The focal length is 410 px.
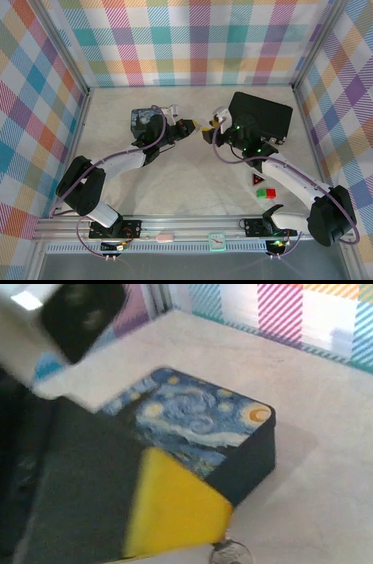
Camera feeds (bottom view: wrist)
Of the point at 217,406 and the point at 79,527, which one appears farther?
the point at 217,406

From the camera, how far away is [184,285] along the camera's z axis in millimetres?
801

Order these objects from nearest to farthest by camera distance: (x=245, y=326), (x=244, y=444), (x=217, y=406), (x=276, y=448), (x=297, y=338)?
(x=244, y=444)
(x=217, y=406)
(x=276, y=448)
(x=297, y=338)
(x=245, y=326)

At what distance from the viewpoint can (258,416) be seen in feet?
1.296

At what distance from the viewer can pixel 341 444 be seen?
448 mm

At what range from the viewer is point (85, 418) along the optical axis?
5.08 inches

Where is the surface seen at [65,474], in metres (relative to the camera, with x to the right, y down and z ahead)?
(-0.036, 0.015, 0.124)

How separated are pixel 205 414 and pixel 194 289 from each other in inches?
17.39

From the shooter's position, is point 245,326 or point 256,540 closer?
point 256,540

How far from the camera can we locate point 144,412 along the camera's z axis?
1.426 ft

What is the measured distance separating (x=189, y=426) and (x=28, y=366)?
25.3 centimetres

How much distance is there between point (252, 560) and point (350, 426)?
21.0 centimetres

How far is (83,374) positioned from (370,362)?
0.440 meters

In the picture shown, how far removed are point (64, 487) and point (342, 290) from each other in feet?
1.728

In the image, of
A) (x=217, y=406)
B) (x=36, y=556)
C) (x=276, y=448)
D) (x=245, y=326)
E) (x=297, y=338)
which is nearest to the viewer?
(x=36, y=556)

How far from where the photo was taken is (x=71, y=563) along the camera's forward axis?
0.383ft

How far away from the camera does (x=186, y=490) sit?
128 mm

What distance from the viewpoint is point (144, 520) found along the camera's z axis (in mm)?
119

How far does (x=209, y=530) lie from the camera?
13.3 centimetres

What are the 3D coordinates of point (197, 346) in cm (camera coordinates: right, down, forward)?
(1.8, -12.6, 68.3)

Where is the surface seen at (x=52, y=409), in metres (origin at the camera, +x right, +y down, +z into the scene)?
(-0.043, -0.004, 0.135)

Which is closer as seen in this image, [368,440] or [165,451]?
[165,451]
